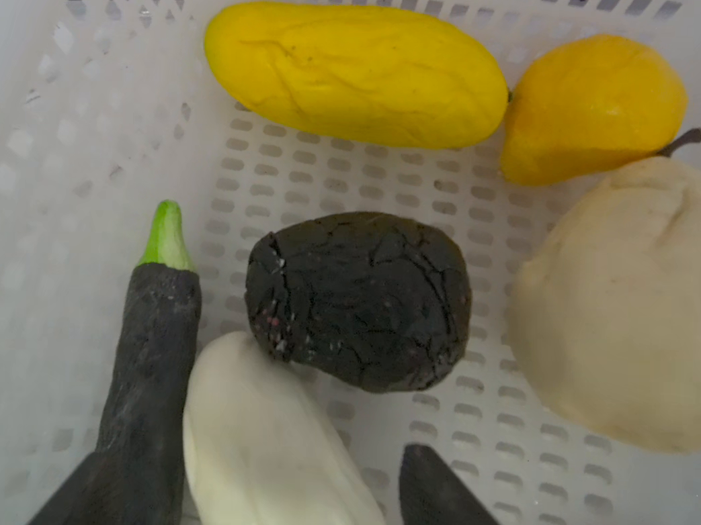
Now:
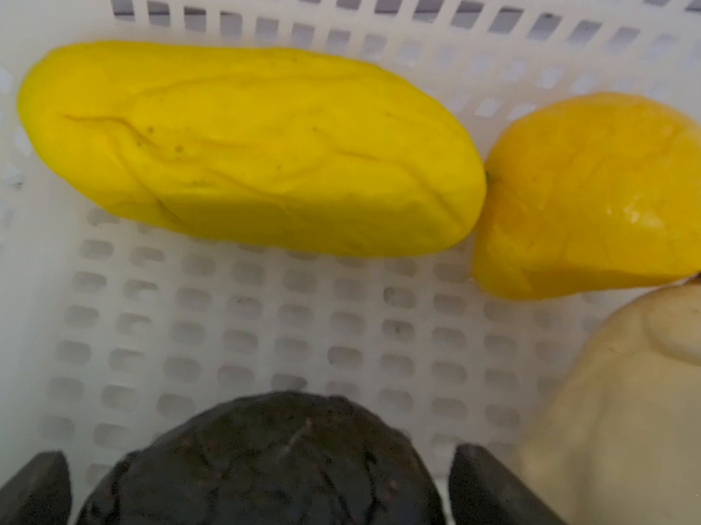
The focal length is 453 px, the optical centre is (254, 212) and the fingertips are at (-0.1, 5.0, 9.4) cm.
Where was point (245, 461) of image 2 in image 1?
[346, 224]
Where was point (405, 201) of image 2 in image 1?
[450, 96]
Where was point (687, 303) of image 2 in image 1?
[640, 163]
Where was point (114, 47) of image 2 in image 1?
[265, 4]
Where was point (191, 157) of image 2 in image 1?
[316, 64]
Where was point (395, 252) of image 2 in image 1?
[443, 140]
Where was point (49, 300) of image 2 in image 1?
[208, 173]
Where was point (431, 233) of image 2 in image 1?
[467, 124]
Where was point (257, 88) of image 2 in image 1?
[358, 24]
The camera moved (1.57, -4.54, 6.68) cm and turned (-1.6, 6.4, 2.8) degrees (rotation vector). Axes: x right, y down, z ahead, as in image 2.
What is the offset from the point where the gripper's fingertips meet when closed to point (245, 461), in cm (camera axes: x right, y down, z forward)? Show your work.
Match in image 1: (346, 224)
Lens distortion: small
Without the rotation = (346, 224) rotated by (1.6, -6.4, -2.8) degrees = (294, 208)
Disparity in y = 208 - 461 = -253 px
Pixels from centre = 208 - 212 = -4 px
Depth = (focal length * move down - pixels from centre * move ahead) / disparity = (453 * (-4.54) - (-4) * 6.68) / (-253) = (-2056.62 - (-26.72)) / (-253) = -2029.9 / (-253) = 8.0 cm
Right of the camera: about -0.2 cm
Down from the camera: about 4.1 cm
Offset = (right, down, depth) - fingertips = (-0.2, 4.1, 8.0) - (-0.1, 5.0, 9.4) = (-0.1, -0.9, -1.4) cm
Is that point where the fingertips would close? maybe
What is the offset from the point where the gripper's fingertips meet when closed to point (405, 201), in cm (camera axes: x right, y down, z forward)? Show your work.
Match in image 1: (450, 96)
Lens distortion: small, but non-square pixels can throw off triangulation
Estimated depth: about 10.8 cm
Right of the camera = (x - centre x) * depth / focal length = (405 - 254) * 10.8 / 453 = 3.6 cm
Down from the camera = (y - centre y) * depth / focal length = (201 - 212) * 10.8 / 453 = -0.3 cm
Offset = (right, down, depth) - fingertips = (3.6, -0.3, 10.8) - (-0.1, 5.0, 9.4) = (3.7, -5.3, 1.4) cm
Is that point where the fingertips would close? no
